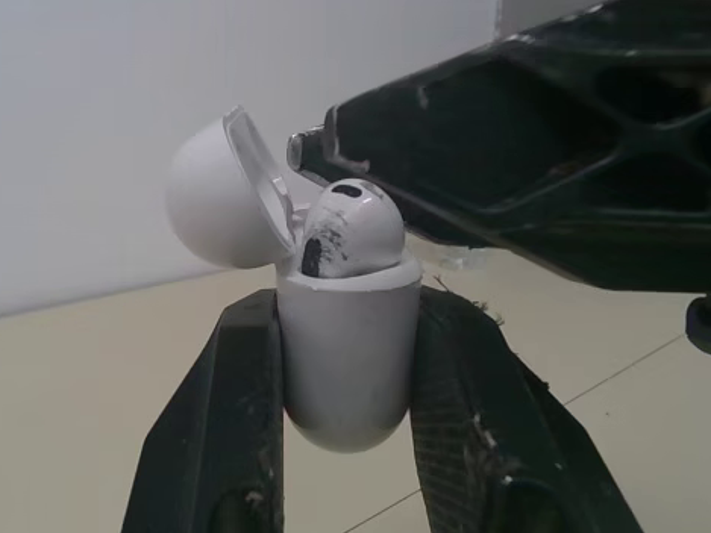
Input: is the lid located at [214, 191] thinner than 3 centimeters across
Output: Yes.
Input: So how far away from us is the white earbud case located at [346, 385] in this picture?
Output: 7.9 centimeters from the camera.
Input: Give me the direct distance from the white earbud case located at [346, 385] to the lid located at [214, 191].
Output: Roughly 3.1 centimeters.
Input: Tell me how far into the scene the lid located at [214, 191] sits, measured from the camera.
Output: 7.3 centimeters, roughly.
